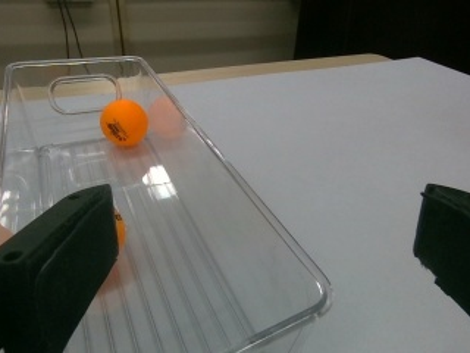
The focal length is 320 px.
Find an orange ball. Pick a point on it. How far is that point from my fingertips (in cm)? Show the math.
Where the fingertips would meet: at (259, 197), depth ≈ 11.4 cm
Orange ball: at (122, 116), depth ≈ 26.4 cm
Ahead = object depth - fingertip depth = 26.4 - 11.4 = 15.0 cm
Right of the fingertips ≈ -10.1 cm
Down from the fingertips ≈ -5.7 cm
Distance = √(ahead² + right² + down²) = √(15.0² + (-10.1)² + (-5.7)²) = 19.0 cm
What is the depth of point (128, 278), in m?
0.19
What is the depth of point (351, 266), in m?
0.20
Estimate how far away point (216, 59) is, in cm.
163.0
